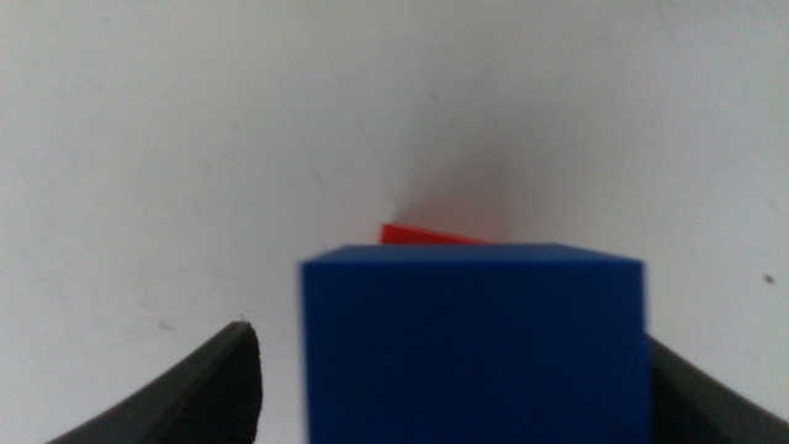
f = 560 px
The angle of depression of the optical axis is 89°.
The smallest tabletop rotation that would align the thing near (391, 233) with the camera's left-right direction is 0°.
